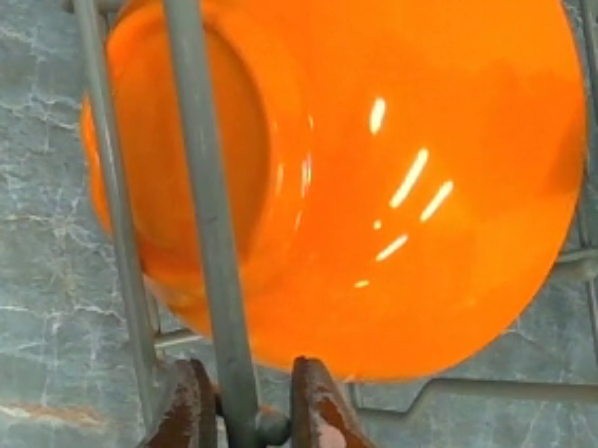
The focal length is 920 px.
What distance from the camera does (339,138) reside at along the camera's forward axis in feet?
0.52

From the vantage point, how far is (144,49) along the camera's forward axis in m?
0.17

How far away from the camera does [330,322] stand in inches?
6.92

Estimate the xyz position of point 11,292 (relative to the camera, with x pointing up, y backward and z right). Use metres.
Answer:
(-0.020, -0.263, -0.084)

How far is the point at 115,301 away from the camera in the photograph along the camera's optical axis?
273 millimetres

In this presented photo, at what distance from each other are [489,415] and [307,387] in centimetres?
20.6

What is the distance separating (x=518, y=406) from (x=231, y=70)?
0.20 metres

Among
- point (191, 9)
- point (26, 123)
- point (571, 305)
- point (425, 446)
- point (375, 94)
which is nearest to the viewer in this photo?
point (191, 9)

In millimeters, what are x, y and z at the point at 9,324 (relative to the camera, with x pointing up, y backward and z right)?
(-29, -262, -84)

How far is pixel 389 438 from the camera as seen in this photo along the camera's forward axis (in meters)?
0.30

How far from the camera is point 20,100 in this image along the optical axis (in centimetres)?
26.6

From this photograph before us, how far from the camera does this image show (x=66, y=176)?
0.27 m

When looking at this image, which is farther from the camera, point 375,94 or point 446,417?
point 446,417

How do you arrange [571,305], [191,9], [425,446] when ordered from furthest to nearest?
[571,305]
[425,446]
[191,9]

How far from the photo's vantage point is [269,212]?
0.523 ft

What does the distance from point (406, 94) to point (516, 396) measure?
180 mm

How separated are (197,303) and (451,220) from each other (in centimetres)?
5.0

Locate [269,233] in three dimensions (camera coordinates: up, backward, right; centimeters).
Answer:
(-0.2, -16.2, -0.5)

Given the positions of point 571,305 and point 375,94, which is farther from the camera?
point 571,305

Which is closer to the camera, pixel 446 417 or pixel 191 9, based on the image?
pixel 191 9

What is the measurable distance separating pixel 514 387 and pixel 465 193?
0.17 m

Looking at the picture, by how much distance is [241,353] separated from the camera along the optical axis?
121 millimetres

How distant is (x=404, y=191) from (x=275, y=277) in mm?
29
